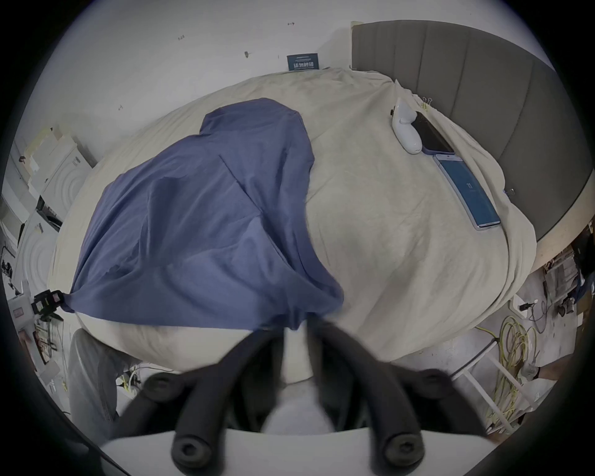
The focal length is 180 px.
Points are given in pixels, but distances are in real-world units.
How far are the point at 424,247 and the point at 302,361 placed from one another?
17.0 centimetres

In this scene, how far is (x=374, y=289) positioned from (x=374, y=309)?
0.059 feet

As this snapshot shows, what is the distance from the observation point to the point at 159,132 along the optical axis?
0.472 meters

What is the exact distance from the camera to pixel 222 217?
0.205 meters

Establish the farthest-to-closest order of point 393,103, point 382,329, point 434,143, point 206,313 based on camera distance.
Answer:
point 393,103 → point 434,143 → point 206,313 → point 382,329

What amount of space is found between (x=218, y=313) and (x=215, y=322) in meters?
0.010

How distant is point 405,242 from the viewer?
16.4 centimetres

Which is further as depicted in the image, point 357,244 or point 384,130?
point 384,130

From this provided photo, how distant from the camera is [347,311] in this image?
0.482ft

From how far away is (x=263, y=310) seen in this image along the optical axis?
15.3cm

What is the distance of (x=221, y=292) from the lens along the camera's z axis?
0.530ft

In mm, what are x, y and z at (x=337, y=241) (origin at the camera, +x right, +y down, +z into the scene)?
(40, 4, 177)

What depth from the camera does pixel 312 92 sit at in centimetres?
38.0

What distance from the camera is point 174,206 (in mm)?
222

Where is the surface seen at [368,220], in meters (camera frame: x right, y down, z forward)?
(0.077, -0.020, 0.183)

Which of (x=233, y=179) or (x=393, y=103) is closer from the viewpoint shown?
(x=233, y=179)

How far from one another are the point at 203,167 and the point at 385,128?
1.110 ft

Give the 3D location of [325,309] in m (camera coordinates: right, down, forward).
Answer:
(0.025, 0.063, 0.147)

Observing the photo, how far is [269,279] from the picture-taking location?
15.9cm

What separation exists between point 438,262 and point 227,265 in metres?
0.225

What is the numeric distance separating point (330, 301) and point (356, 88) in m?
0.561

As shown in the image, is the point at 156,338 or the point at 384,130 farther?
the point at 384,130

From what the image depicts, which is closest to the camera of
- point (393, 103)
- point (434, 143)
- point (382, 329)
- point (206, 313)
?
point (382, 329)
